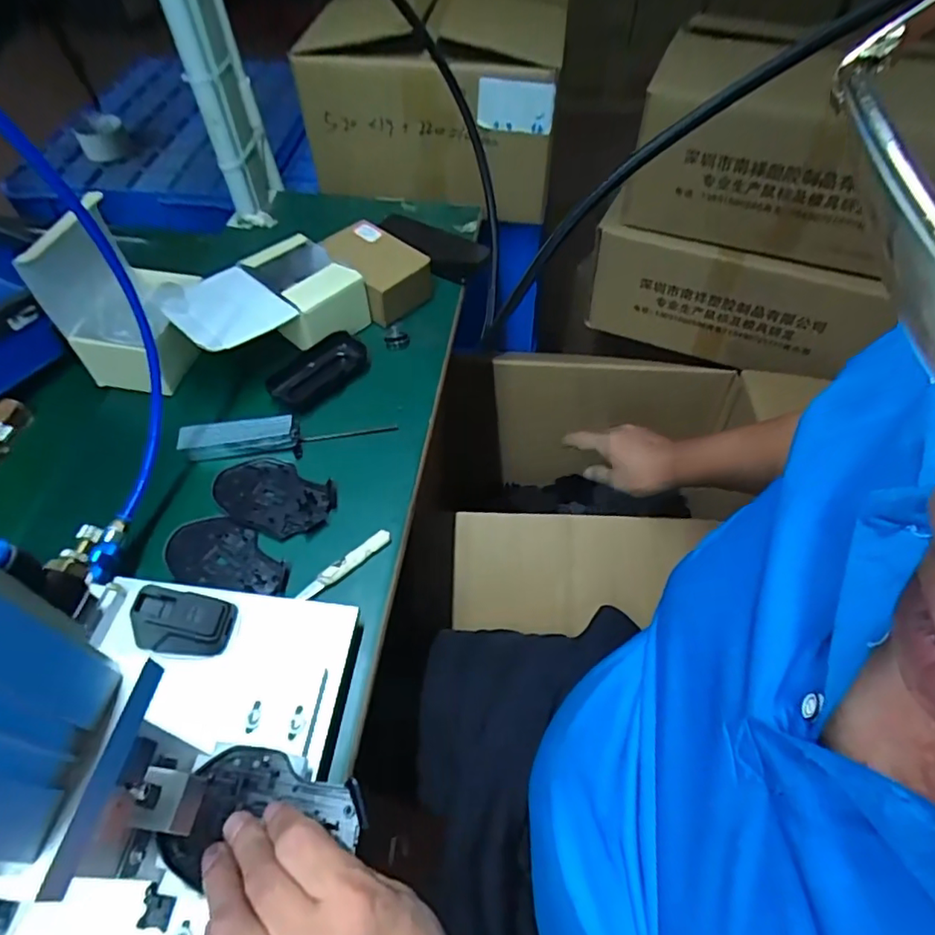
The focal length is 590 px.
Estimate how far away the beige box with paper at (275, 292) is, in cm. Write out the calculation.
Opposite edges: (186, 337), (357, 271)
Actual size ≈ 20.1 cm
Apparent size = √((357 - 186)² + (337 - 271)²) = 183 px
Distance = focal length · actual size / apparent size = 590 · 20.1 / 183 = 64.8 cm
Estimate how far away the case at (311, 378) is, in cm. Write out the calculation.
Opposite edges: (275, 401), (364, 344)
Actual size ≈ 11.2 cm
Apparent size = √((364 - 275)² + (401 - 344)²) = 106 px
Distance = focal length · actual size / apparent size = 590 · 11.2 / 106 = 62.3 cm
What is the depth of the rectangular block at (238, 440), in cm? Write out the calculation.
Opposite edges: (176, 443), (299, 433)
Actual size ≈ 11.8 cm
Apparent size = √((299 - 176)² + (443 - 433)²) = 123 px
Distance = focal length · actual size / apparent size = 590 · 11.8 / 123 = 56.6 cm
